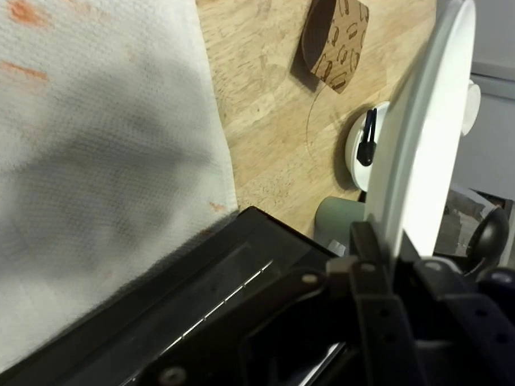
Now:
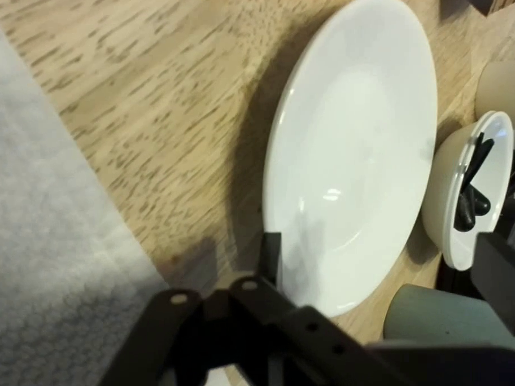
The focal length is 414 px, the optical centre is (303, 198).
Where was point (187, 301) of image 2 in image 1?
on the gripper
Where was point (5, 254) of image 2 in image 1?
[183, 88]
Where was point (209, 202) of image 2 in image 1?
[239, 98]
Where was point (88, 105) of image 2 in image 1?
[211, 50]
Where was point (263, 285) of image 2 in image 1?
on the gripper
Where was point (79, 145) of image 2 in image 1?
[206, 62]
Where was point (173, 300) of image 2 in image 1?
on the gripper
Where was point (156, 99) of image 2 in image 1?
[229, 53]
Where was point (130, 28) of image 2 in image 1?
[227, 29]
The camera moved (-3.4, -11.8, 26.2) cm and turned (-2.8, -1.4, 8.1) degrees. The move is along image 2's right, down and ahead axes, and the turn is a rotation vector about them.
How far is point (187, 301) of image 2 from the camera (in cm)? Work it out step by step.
In image 1: it moves with the camera, so can't triangulate
Estimated depth ≈ 10.9 cm
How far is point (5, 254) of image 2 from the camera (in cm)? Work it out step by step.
In image 1: (183, 88)
Lens distortion: small
With the camera's turn undone = (183, 88) rotated by (2.8, 1.4, -8.1) degrees = (177, 85)
Disparity in x = 177 - 5 = 172 px
Pixels from centre = 177 - 303 = -126 px
Depth = (focal length · move right - pixels from centre · move ahead) / disparity = (414 · (-3.4) - (-126) · 26.2) / 172 = (-1407.6 - (-3301.2)) / 172 = 1893.6 / 172 = 11.0 cm
